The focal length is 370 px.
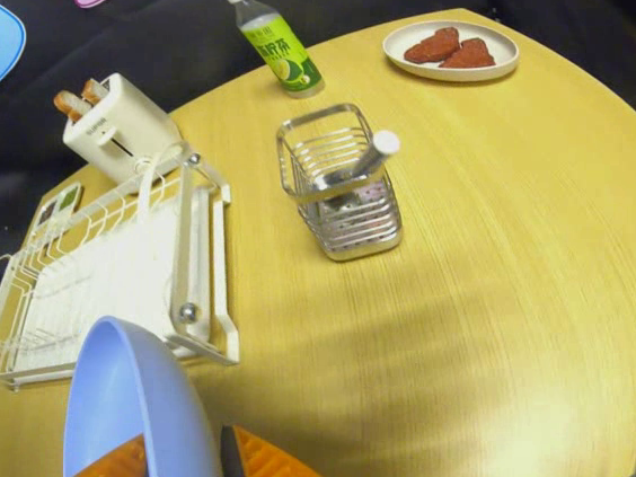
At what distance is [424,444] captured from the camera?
0.203 metres

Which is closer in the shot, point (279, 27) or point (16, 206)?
point (279, 27)

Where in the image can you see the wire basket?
[338,185]

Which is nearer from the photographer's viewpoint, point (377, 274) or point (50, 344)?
point (377, 274)

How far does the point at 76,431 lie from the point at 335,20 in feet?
2.736

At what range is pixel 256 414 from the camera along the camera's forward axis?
0.844 ft

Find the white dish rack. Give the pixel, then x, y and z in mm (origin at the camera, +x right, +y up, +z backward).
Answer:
[99, 281], at (-277, -59, -411)

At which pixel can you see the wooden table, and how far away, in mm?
[483, 315], 242 mm

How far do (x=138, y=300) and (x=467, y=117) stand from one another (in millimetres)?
430

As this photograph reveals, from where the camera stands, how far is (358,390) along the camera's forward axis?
0.799ft

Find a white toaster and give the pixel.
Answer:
(122, 129)

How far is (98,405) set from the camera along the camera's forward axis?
0.583 ft

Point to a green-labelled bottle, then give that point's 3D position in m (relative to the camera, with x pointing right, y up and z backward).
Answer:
(277, 44), at (-0.028, 0.288, -0.417)

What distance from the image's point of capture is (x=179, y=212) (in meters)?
0.308

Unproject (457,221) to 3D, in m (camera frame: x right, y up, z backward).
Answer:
(0.119, 0.019, -0.297)

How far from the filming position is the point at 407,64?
0.417 metres

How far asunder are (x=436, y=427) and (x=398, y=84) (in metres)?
0.440

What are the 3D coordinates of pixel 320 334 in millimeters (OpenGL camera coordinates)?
(5, -85, -283)

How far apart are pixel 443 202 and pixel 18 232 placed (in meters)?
1.158

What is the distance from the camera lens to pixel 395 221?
0.899 feet

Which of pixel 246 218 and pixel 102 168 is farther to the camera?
pixel 102 168

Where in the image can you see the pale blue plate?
(144, 427)

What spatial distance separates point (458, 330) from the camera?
0.243 metres
